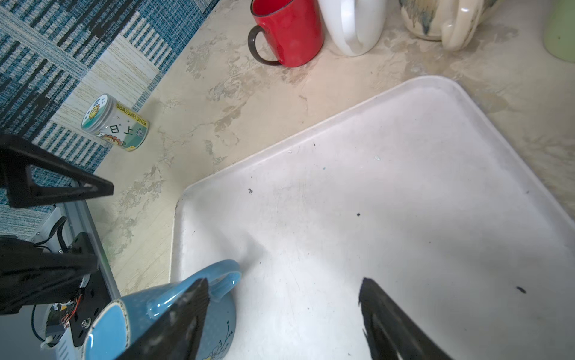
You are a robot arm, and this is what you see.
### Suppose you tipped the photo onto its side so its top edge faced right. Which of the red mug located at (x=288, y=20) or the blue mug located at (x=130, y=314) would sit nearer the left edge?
the blue mug

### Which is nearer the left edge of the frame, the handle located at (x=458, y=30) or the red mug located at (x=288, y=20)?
the red mug

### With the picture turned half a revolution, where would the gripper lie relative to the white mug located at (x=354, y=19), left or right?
right

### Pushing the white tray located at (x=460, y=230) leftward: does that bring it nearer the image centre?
yes

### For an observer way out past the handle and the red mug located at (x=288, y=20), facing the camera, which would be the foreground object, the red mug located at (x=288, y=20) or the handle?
the red mug

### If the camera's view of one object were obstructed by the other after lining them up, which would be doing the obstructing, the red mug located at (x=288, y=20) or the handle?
the handle

